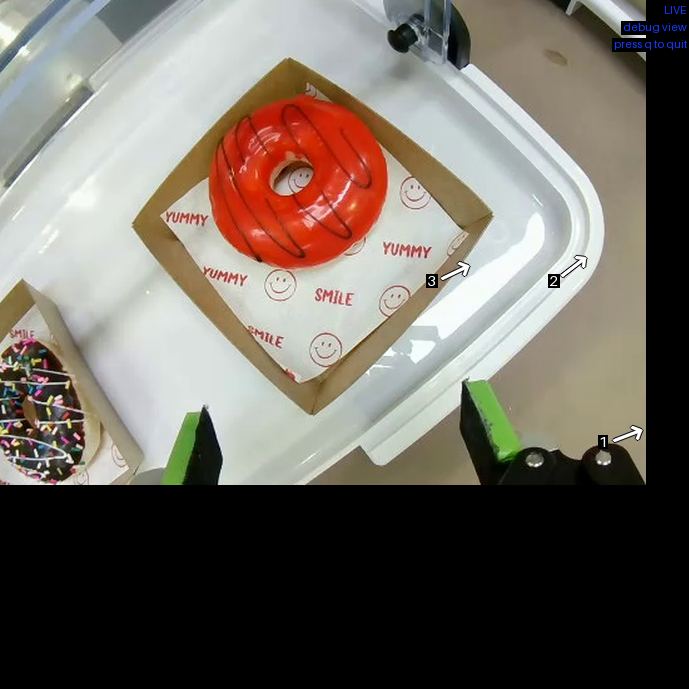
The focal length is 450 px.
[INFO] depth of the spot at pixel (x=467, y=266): 228 millimeters
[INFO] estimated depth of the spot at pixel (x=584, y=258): 205 millimeters
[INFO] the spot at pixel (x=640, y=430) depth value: 206 millimeters
